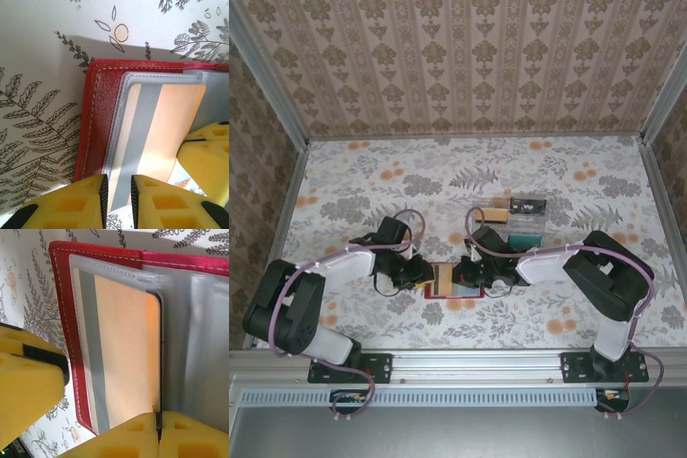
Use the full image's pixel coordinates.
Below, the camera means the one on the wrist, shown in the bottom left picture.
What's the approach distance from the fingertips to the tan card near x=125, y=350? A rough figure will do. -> 0.02 m.
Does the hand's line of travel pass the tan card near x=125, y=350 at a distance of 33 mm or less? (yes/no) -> Yes.
